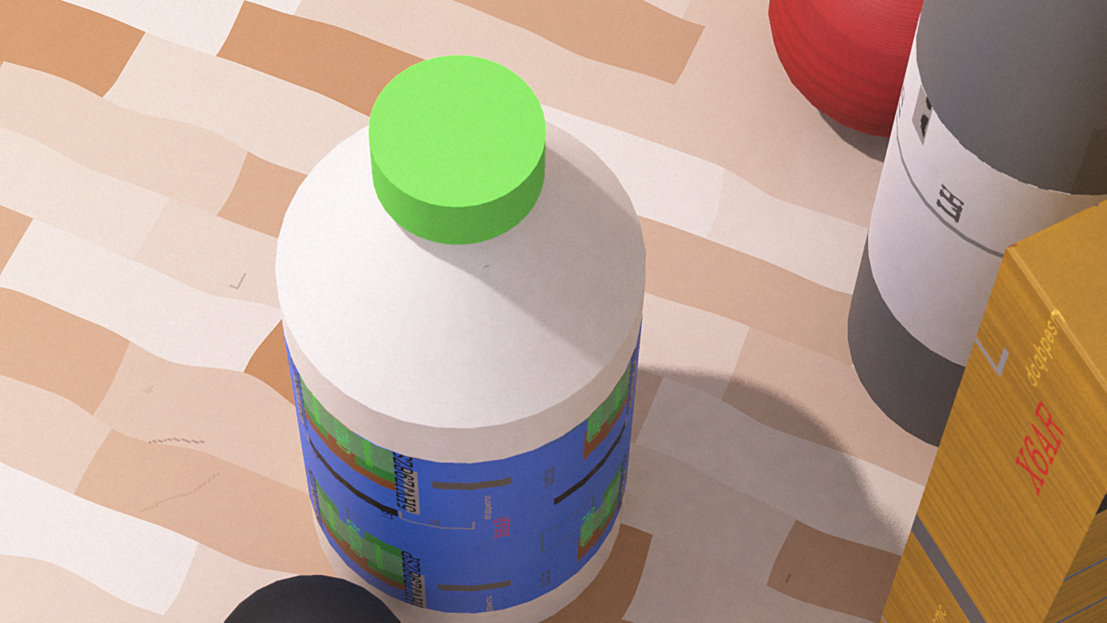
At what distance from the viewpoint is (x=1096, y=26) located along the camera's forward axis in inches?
18.15

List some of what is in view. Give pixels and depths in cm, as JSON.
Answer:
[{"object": "bottle", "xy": [463, 349], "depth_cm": 47.5}]

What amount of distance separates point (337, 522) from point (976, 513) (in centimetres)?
13.7

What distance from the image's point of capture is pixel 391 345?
477 mm

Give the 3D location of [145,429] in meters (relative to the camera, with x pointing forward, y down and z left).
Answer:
(0.597, 0.026, 0.090)

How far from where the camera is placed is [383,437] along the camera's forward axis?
49.3 cm

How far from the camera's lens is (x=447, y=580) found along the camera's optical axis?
0.547 metres

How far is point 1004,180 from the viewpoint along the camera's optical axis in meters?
0.499

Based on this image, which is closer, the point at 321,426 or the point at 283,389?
the point at 321,426

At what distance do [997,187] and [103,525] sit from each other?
210 mm

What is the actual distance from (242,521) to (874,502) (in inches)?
5.42

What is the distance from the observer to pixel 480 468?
0.498 metres

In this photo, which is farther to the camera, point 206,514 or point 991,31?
point 206,514

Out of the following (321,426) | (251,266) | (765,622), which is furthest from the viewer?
(251,266)

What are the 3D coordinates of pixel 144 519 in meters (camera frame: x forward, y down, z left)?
(0.587, 0.045, 0.089)

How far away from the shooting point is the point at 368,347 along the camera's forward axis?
0.480 m

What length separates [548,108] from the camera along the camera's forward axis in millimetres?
637

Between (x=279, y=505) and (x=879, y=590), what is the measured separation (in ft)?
0.429
